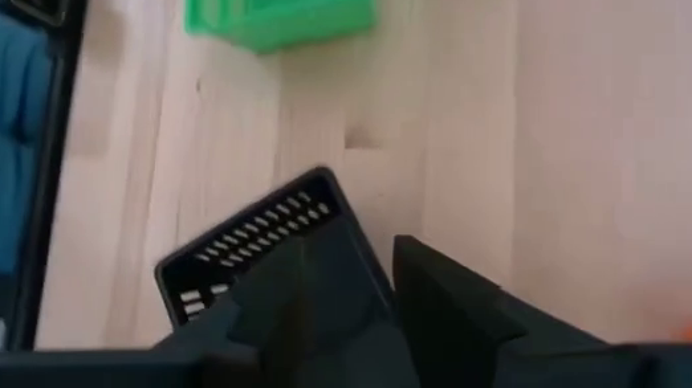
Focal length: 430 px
What is the Euclidean distance between pixel (x=613, y=306) and pixel (x=690, y=223) (mm)?

51 mm

How far away from the viewer does pixel (x=438, y=150) sit (mm)?

245 mm

Pixel (x=426, y=318) and pixel (x=367, y=8): which one is nearer to the camera?

pixel (x=426, y=318)

between pixel (x=439, y=317) and pixel (x=659, y=200) which is further from camera

pixel (x=659, y=200)

Taking depth into account, what's the distance between pixel (x=659, y=200) and pixel (x=439, y=317) (mm)?

186 mm

